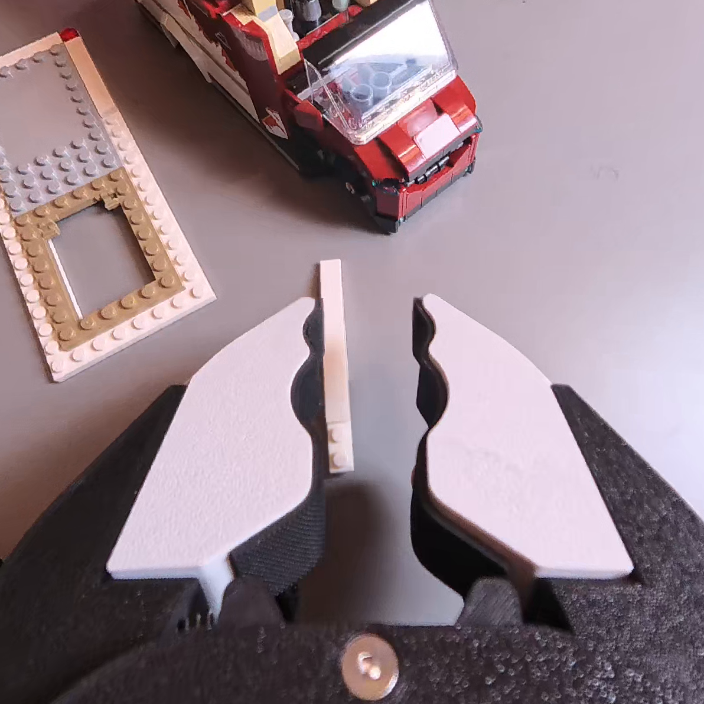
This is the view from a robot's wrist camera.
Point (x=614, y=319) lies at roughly 17.1 centimeters from the camera.
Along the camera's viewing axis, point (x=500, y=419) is 8.6 centimeters out.
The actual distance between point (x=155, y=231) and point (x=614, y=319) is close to 17.9 centimeters.
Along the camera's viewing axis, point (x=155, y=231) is 18.9 centimeters out.
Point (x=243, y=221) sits 19.4 centimeters from the camera.
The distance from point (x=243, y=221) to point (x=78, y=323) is 7.2 centimeters.
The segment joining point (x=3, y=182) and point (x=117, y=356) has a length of 9.4 centimeters.
